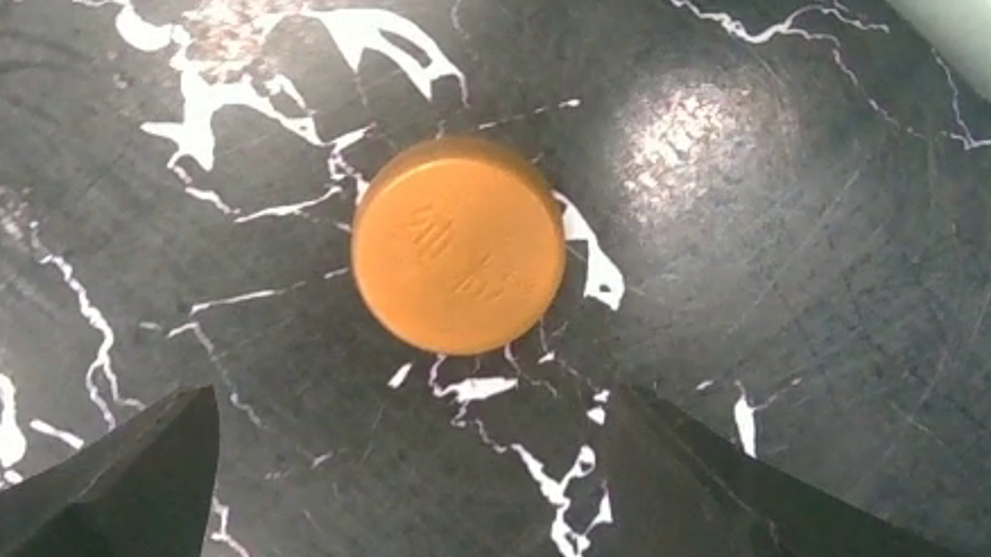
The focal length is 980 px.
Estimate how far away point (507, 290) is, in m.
0.18
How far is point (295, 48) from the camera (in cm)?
18.1
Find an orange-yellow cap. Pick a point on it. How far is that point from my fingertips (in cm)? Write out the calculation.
Where the fingertips would meet: pixel (409, 409), depth ~ 14.9 cm
Orange-yellow cap: pixel (455, 245), depth ~ 17.8 cm
Ahead = object depth - fingertip depth = 17.8 - 14.9 = 2.9 cm
Right of the fingertips ~ 0.8 cm
Down from the fingertips ~ -2.6 cm
Distance = sqrt(ahead**2 + right**2 + down**2) = sqrt(2.9**2 + 0.8**2 + (-2.6)**2) = 4.0 cm
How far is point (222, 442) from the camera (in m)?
0.21
